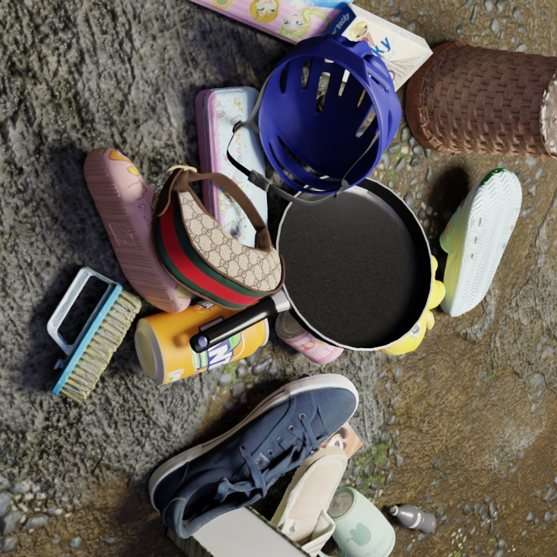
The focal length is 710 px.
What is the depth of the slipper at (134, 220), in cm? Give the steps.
Edge pixels: (103, 147), (171, 312)
Actual size parallel to the image plane ≈ 19.1 cm
Apparent size = √((171 - 103)² + (312 - 147)²) = 178 px
Depth = focal length · actual size / apparent size = 710 · 19.1 / 178 = 76.2 cm
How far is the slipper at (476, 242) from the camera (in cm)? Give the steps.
Edge pixels: (506, 168), (446, 313)
Actual size parallel to the image plane ≈ 23.4 cm
Apparent size = √((506 - 446)² + (313 - 168)²) = 157 px
Depth = focal length · actual size / apparent size = 710 · 23.4 / 157 = 105.8 cm
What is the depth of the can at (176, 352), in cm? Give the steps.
Edge pixels: (137, 356), (267, 320)
Actual size parallel to the image plane ≈ 15.8 cm
Apparent size = √((267 - 137)² + (356 - 320)²) = 135 px
Depth = focal length · actual size / apparent size = 710 · 15.8 / 135 = 83.1 cm
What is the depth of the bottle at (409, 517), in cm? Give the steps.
Edge pixels: (388, 508), (436, 526)
Actual size parallel to the image plane ≈ 8.5 cm
Apparent size = √((436 - 388)² + (526 - 508)²) = 51 px
Depth = focal length · actual size / apparent size = 710 · 8.5 / 51 = 118.3 cm
